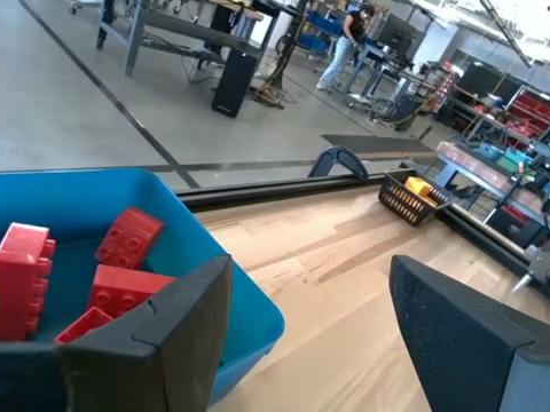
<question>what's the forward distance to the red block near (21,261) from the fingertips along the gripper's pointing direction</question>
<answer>2.7 in</answer>
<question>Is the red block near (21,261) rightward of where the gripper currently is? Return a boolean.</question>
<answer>false</answer>
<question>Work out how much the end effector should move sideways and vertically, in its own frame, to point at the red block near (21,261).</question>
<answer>5.6 in to the left and 1.3 in down</answer>
